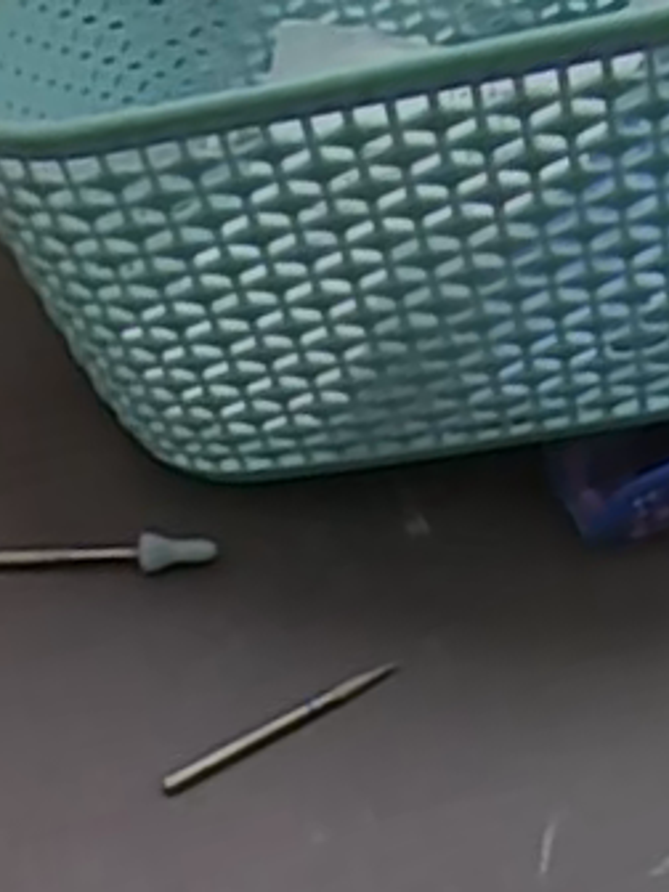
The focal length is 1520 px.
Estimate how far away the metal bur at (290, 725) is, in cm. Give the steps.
Edges: (161, 790), (395, 663)
Actual size: about 4.1 cm
Apparent size = sqrt((395 - 161)^2 + (790 - 663)^2) = 266 px
Distance from the camera = focal length * actual size / apparent size = 1520 * 4.1 / 266 = 23.4 cm
